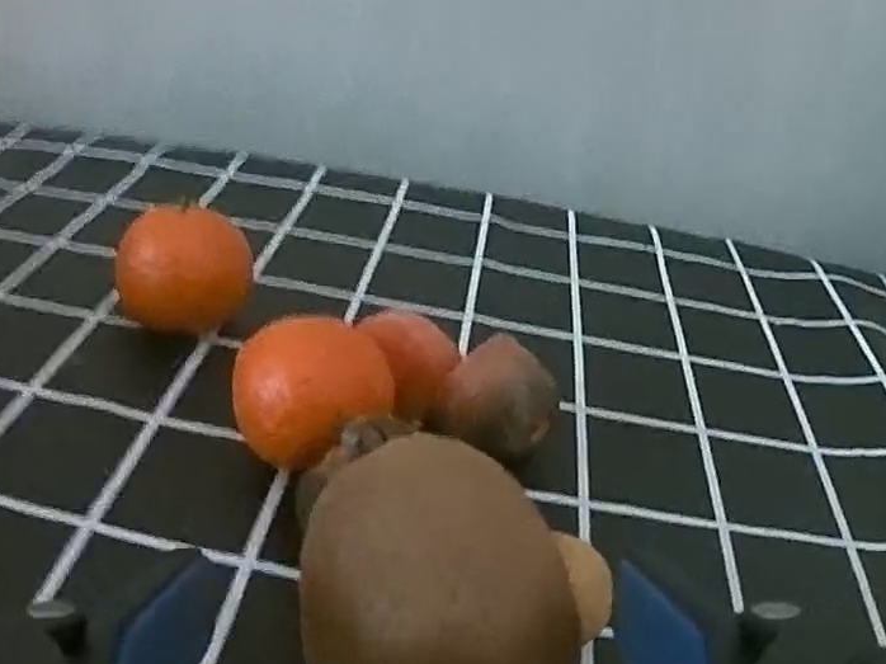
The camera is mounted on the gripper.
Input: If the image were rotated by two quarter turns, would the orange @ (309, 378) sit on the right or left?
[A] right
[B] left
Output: [A]
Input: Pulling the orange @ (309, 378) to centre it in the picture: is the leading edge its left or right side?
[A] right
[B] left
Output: [A]
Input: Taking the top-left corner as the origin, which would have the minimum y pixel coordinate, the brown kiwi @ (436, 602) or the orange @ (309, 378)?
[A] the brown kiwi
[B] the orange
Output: [B]
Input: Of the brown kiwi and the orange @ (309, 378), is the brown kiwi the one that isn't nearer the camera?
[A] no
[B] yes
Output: [A]
